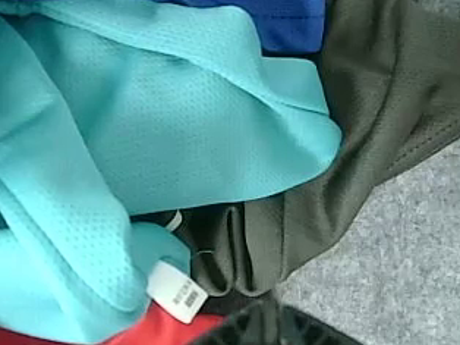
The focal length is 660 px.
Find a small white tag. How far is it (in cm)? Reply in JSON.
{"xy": [175, 291], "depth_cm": 16.3}
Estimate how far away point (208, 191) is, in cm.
17.5
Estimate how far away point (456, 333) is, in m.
0.24
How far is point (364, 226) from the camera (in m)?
0.24
